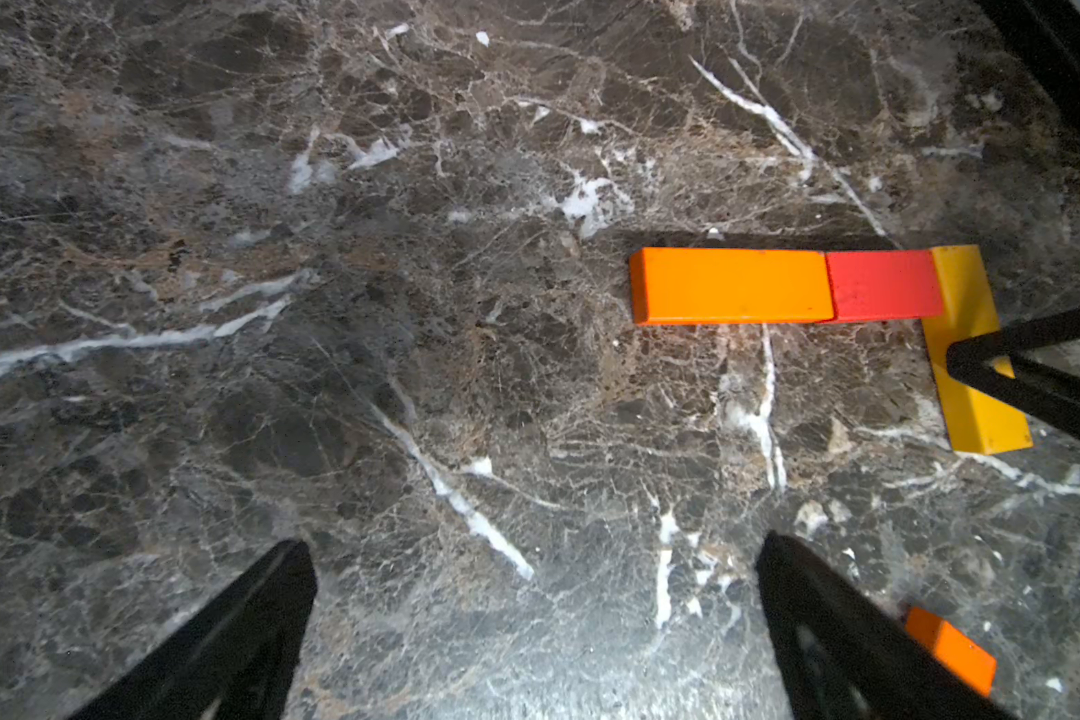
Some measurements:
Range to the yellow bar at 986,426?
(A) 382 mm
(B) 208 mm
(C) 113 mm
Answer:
B
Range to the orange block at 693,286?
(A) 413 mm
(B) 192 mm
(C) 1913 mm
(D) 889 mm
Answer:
B
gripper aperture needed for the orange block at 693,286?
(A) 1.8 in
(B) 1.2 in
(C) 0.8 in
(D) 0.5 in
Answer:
B
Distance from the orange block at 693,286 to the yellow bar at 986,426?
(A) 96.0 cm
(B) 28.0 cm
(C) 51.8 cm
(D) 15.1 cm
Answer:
D
